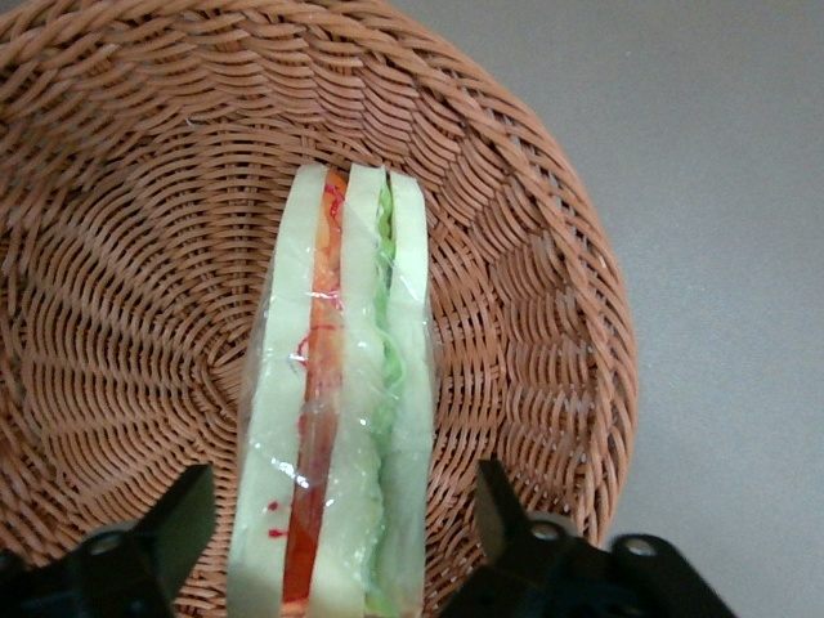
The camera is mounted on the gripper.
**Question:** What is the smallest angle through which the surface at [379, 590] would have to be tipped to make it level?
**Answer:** about 40 degrees

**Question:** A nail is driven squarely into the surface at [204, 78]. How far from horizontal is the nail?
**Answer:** about 28 degrees

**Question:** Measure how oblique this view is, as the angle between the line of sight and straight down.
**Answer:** about 8 degrees

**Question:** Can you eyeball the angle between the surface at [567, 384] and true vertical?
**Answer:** about 33 degrees

